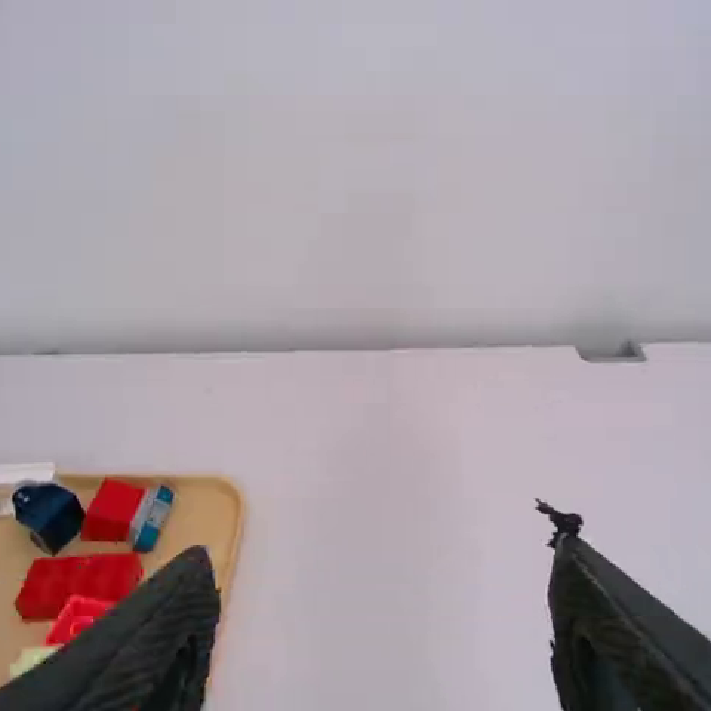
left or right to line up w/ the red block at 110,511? Left
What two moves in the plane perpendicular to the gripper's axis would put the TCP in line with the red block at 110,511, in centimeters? Left 18.0 centimeters, then down 18.7 centimeters
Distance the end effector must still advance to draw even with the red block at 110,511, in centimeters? 23.1 centimeters
